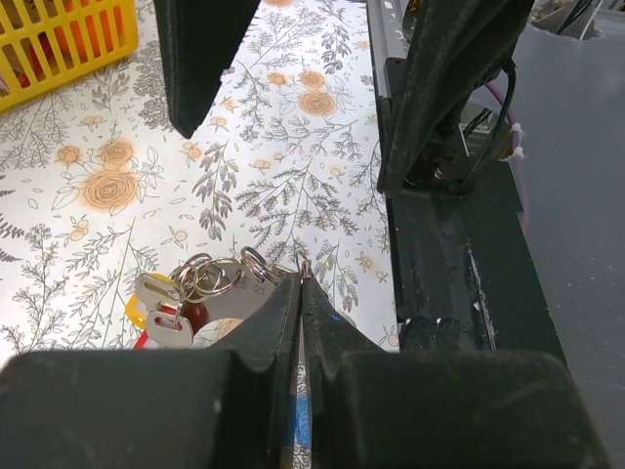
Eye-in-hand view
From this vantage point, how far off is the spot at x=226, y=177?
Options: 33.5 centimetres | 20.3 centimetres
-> 33.5 centimetres
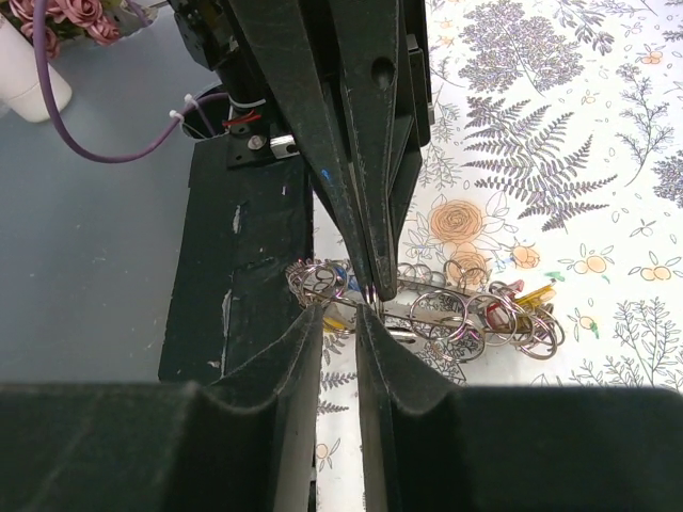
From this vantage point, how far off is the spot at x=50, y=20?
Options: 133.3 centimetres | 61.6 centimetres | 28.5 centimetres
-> 61.6 centimetres
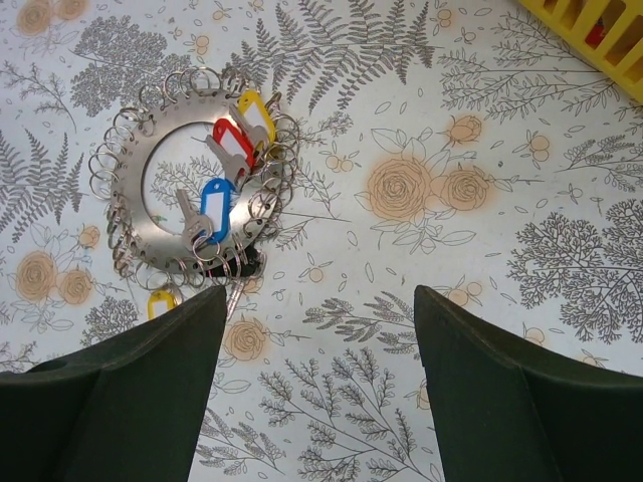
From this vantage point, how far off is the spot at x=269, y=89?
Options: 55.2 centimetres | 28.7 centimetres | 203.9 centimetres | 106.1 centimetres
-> 28.7 centimetres
